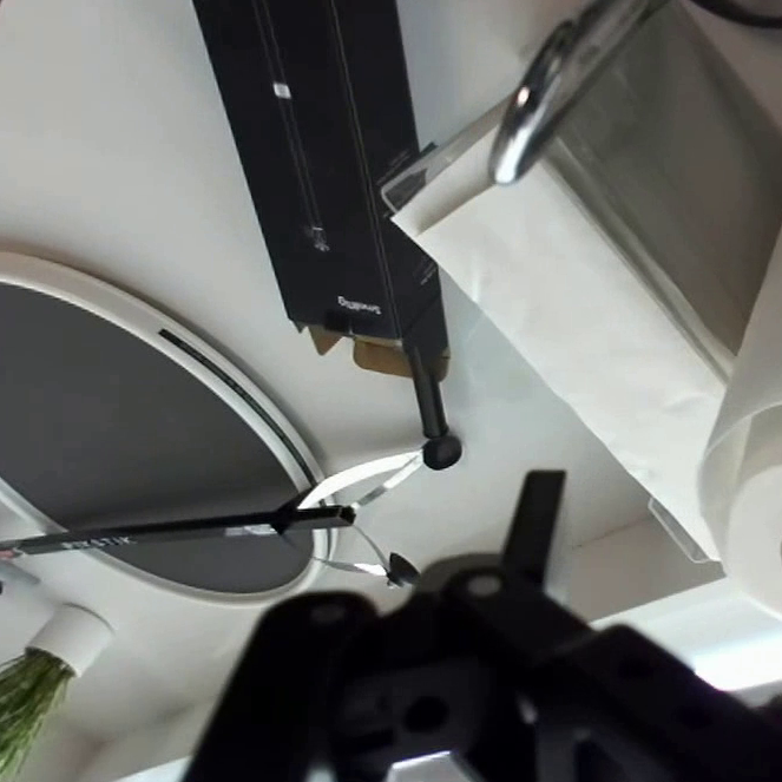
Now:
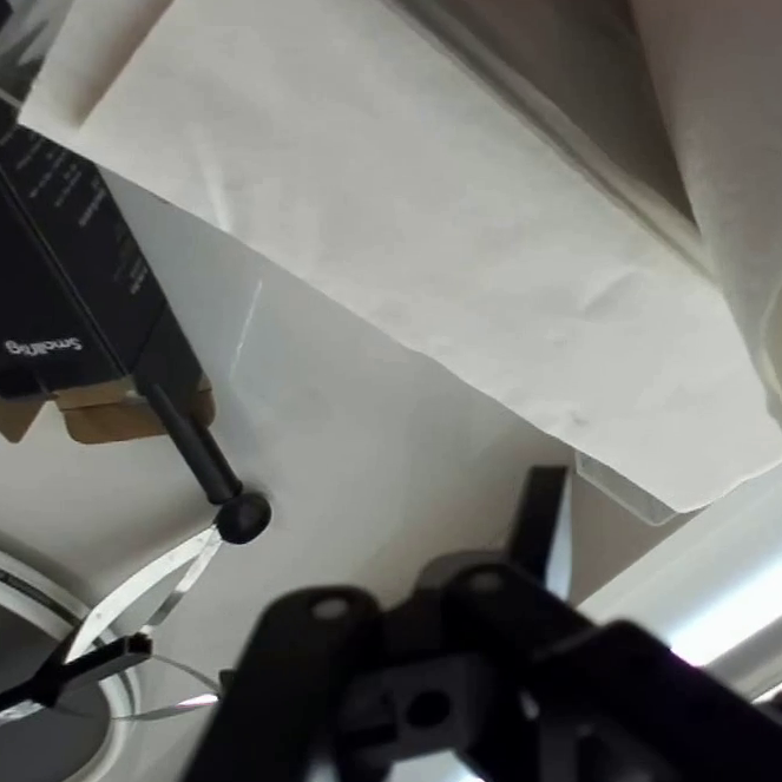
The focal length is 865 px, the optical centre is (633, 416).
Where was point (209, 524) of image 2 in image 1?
[418, 448]
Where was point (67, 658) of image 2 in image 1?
[300, 506]
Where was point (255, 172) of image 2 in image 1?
[499, 279]
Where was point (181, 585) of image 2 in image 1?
[386, 483]
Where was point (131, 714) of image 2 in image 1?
[325, 559]
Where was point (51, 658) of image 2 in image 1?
[290, 502]
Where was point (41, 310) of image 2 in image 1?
[365, 284]
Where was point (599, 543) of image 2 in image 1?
[681, 564]
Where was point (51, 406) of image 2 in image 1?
[348, 339]
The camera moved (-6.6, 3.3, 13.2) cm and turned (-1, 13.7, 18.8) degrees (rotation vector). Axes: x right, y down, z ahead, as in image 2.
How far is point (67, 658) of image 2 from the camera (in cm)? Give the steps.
Match in image 1: (300, 506)
Lens distortion: small
Corrected for the turn = (300, 506) rotated by (1, -13.7, -18.8) degrees = (92, 653)
Parallax in x = 92 - 67 = 25 px
Pixels from centre = 92 - 633 = -541 px
Depth = (focal length · move right - pixels from centre · move ahead) / parallax = (865 · (-6.6) - (-541) · 13.2) / 25 = (-5709 - (-7141.2)) / 25 = 1432.2 / 25 = 57.3 cm
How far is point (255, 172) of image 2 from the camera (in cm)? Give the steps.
Match in image 1: (499, 279)
Lens distortion: small
Corrected for the turn = (499, 279) rotated by (1, -13.7, -18.8) degrees = (234, 343)
Parallax in y = 343 - 172 = 171 px
Pixels from centre = 343 - 416 = -73 px
Depth = (focal length · move down - pixels from centre · move ahead) / parallax = (865 · 3.3 - (-73) · 13.2) / 171 = (2854.5 - (-963.6)) / 171 = 3818.1 / 171 = 22.3 cm
